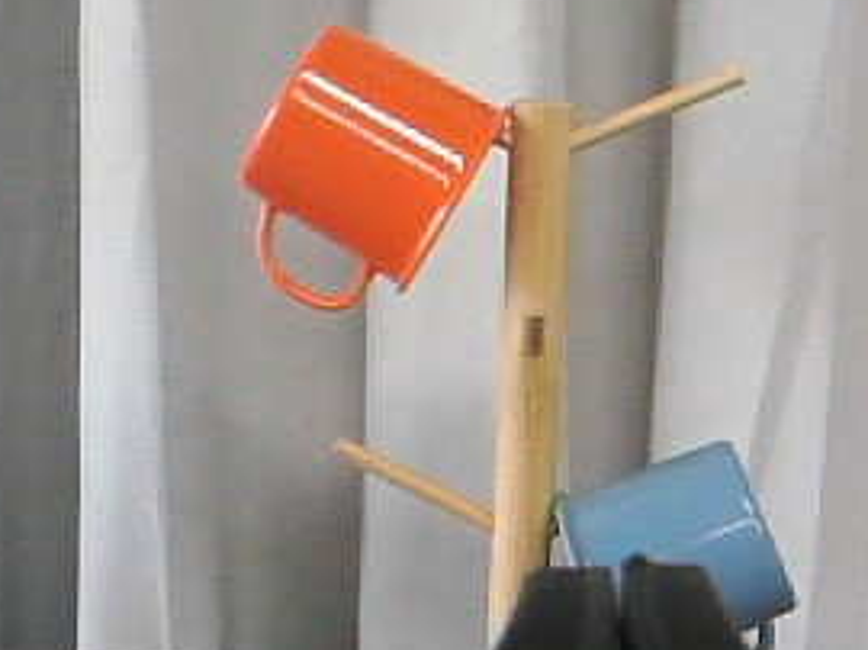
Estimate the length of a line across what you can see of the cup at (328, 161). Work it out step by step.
Actual size ≈ 6.4 cm
Edges: (265, 126), (441, 226)
Size in pixels = √((441 − 265)² + (226 − 126)²) = 202 px
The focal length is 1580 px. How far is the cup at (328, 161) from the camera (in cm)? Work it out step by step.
Depth = focal length × actual size ÷ size in pixels = 1580 × 6.4 ÷ 202 = 50.1 cm
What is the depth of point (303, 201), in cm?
51.1
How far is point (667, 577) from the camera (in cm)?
10.9
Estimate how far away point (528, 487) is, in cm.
54.9
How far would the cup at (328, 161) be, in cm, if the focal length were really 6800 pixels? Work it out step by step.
Depth = focal length × actual size ÷ size in pixels = 6800 × 6.4 ÷ 202 = 215.4 cm
